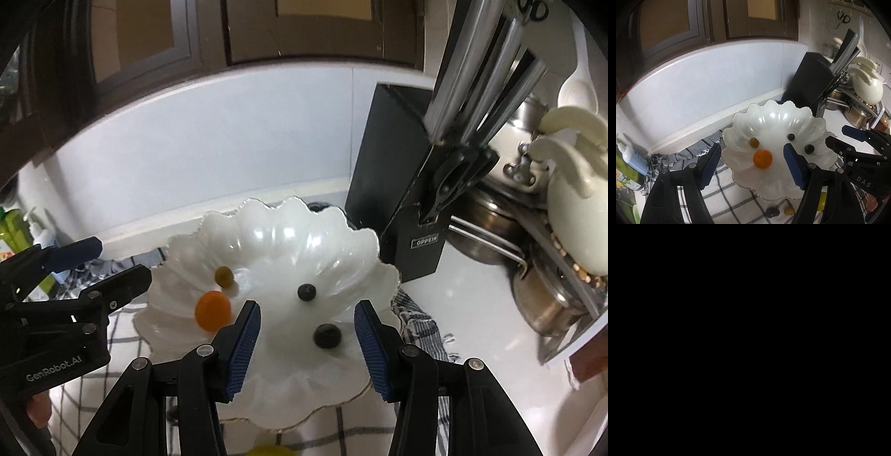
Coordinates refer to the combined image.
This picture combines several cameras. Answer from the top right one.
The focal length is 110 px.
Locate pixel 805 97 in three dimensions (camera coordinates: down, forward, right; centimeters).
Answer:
(-6.2, 29.9, 16.9)

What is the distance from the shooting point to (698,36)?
0.254m

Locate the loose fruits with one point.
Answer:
[788,210]

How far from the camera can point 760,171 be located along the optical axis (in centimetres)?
22.8

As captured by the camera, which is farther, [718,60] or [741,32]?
[741,32]

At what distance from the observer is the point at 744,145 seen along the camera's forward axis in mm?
274

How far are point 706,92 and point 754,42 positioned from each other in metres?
0.200

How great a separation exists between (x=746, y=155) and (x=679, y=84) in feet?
0.816

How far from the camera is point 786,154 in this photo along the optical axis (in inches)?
4.17

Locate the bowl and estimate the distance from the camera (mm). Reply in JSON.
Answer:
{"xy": [770, 112], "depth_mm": 328}

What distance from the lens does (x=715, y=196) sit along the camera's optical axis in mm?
190

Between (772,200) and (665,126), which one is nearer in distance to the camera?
(772,200)

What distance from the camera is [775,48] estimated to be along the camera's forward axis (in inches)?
11.45

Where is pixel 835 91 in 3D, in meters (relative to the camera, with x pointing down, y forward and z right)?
(-0.105, 0.318, 0.337)

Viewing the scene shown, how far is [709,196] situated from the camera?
18.8cm

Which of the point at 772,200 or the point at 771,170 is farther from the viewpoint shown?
the point at 771,170

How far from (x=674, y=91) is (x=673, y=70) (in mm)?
54

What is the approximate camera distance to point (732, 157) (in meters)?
0.223

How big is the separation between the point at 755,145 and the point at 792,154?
0.625 feet
